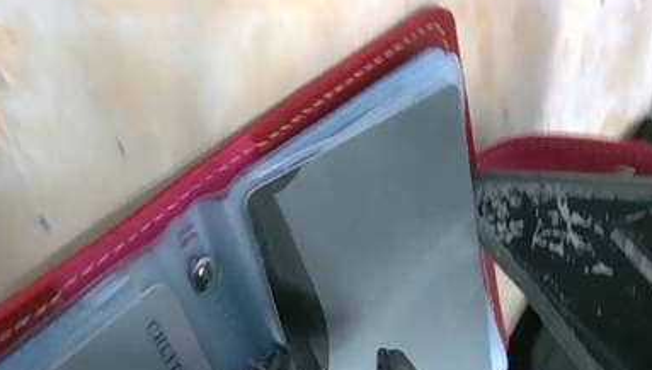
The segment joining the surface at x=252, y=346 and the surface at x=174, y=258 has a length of 0.027 metres.
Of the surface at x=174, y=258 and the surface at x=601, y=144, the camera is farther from the surface at x=601, y=144.
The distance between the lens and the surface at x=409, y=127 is 0.154 metres.
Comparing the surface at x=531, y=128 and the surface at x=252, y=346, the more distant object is the surface at x=531, y=128.
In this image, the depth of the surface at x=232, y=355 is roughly 0.138 metres.
